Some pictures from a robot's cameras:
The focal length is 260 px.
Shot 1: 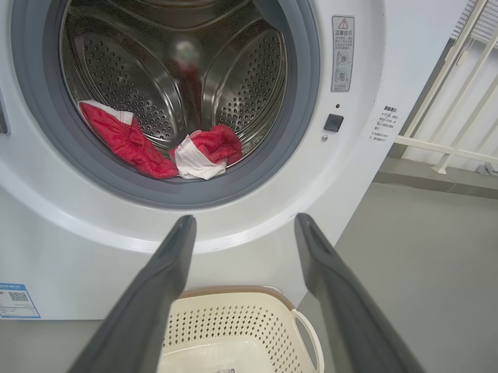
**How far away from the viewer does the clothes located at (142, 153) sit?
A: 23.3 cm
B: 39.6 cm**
B: 39.6 cm

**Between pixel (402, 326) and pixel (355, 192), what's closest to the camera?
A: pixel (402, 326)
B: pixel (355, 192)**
B: pixel (355, 192)

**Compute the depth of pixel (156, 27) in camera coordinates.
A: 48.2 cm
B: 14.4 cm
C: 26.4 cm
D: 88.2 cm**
A: 48.2 cm

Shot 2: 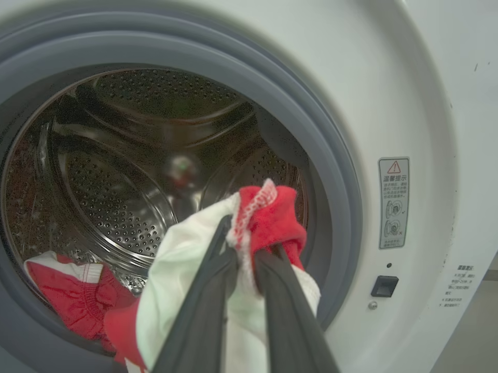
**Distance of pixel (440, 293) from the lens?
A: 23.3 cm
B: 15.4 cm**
A: 23.3 cm

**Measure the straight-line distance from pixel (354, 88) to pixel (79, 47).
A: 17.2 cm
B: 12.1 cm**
A: 17.2 cm

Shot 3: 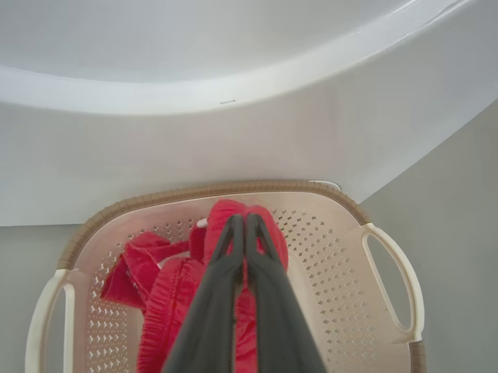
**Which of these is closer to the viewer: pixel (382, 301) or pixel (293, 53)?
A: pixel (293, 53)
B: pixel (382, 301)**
A: pixel (293, 53)

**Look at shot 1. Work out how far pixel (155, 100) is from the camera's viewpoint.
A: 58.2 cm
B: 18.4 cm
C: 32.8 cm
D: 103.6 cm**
A: 58.2 cm

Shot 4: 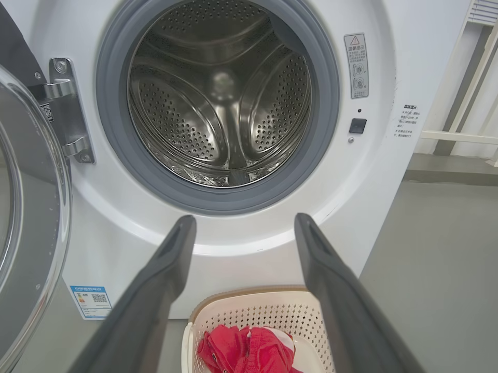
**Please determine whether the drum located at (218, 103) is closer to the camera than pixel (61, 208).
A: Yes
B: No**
B: No

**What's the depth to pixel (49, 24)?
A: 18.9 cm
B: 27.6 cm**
B: 27.6 cm

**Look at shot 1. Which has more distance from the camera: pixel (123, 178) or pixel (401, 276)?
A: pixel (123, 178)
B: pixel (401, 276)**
B: pixel (401, 276)

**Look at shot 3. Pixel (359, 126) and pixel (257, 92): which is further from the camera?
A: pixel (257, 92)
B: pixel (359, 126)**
B: pixel (359, 126)

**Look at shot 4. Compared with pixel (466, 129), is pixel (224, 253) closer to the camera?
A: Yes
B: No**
A: Yes

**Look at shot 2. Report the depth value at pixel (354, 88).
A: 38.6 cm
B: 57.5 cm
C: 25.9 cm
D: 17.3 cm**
D: 17.3 cm

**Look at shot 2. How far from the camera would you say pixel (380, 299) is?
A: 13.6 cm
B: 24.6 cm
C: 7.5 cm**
B: 24.6 cm

